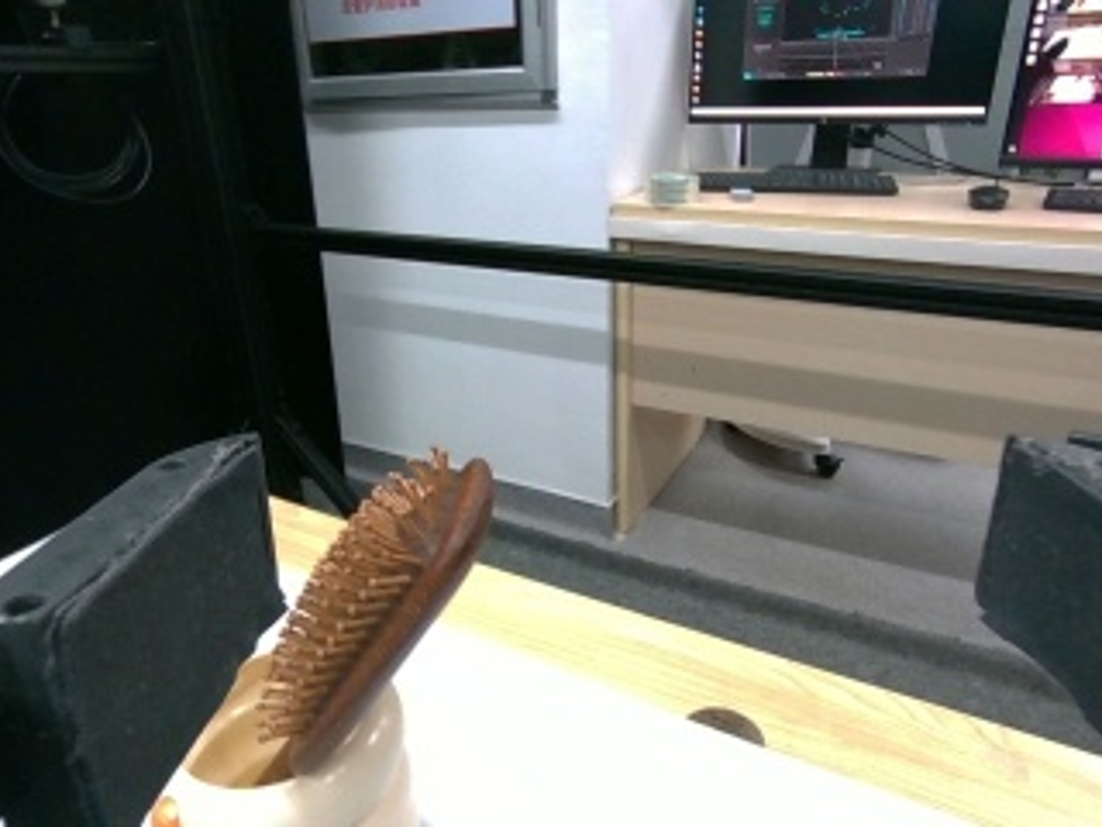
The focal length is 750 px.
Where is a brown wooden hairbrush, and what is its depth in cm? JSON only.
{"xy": [387, 577], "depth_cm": 24.5}
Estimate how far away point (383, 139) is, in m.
1.59
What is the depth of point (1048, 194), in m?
1.29
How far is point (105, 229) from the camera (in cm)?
141.1
